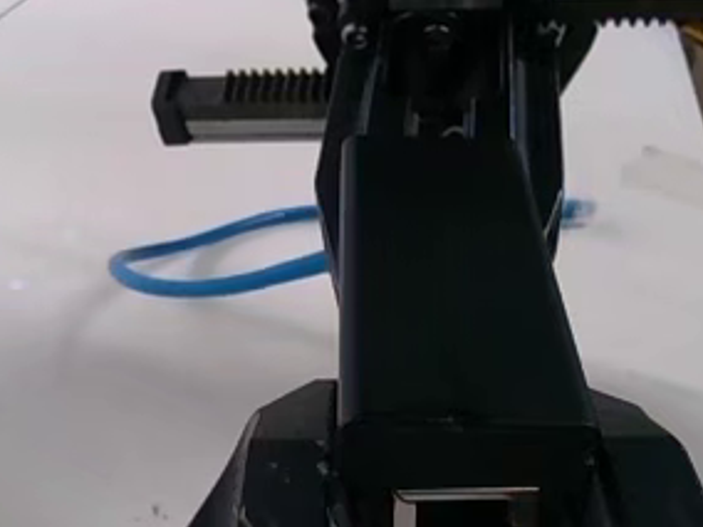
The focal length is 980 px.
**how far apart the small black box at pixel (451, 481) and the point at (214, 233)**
29.1 centimetres.

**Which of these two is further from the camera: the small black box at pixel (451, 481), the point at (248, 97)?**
The point at (248, 97).

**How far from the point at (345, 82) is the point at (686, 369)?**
26.1 centimetres.

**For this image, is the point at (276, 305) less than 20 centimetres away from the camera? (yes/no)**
No.

